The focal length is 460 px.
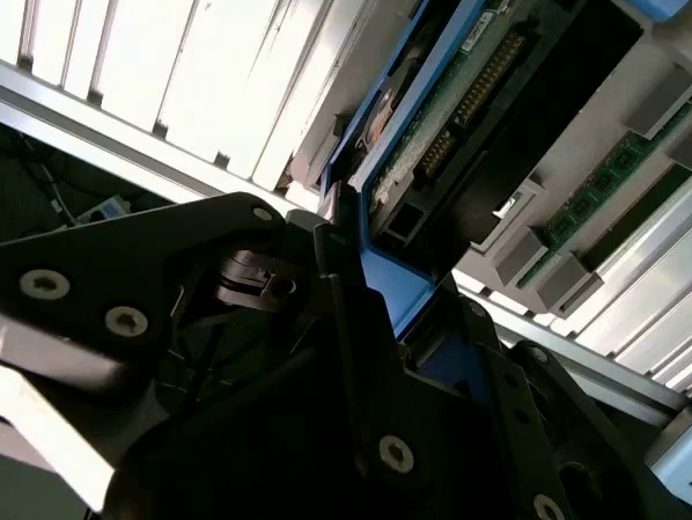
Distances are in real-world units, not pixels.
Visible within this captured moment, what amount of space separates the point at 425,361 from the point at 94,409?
0.275ft

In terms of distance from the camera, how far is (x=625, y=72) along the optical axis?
24.2cm

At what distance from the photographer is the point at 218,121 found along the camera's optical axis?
0.884 feet

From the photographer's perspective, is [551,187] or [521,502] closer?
[521,502]

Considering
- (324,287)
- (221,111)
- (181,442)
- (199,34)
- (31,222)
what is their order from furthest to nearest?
1. (31,222)
2. (221,111)
3. (199,34)
4. (324,287)
5. (181,442)

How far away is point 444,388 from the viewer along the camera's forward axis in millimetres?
94

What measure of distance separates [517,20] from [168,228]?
0.301 feet

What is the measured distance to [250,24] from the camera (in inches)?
9.59

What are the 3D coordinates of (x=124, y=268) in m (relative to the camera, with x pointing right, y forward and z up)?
(-0.038, 0.077, -0.001)

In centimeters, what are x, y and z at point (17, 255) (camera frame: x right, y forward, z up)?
(-5.0, 6.9, 0.1)

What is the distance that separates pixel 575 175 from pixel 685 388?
23.4 centimetres

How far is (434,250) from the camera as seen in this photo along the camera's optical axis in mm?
134

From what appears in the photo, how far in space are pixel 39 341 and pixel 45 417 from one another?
0.036ft

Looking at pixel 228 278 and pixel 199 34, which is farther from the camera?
pixel 199 34

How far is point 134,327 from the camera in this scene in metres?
0.068

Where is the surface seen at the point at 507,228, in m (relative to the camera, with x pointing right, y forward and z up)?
(0.099, 0.282, 0.019)

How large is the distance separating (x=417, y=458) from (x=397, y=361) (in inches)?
0.81

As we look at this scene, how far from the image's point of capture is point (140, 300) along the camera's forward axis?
7.3 cm

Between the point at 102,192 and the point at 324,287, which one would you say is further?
the point at 102,192

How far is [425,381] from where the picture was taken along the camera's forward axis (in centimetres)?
9.3

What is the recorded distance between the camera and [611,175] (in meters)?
0.255

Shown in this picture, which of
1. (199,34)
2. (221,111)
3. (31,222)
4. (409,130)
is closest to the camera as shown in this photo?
(409,130)

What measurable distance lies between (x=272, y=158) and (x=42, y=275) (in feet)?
0.727
